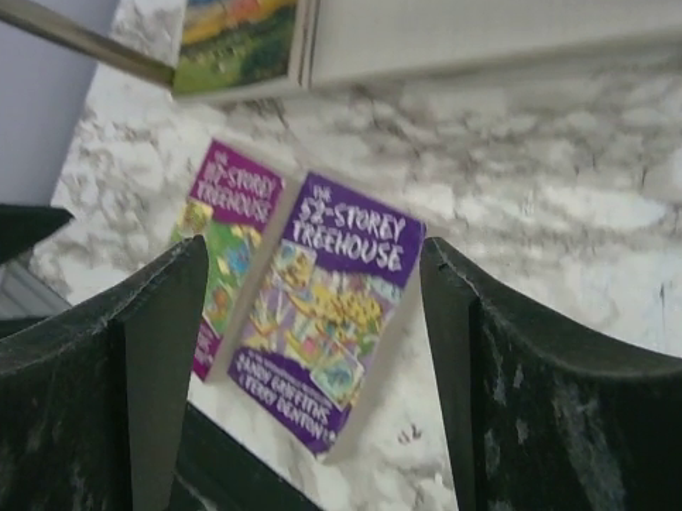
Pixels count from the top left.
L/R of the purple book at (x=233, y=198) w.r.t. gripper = left
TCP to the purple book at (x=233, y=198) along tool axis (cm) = 24.0
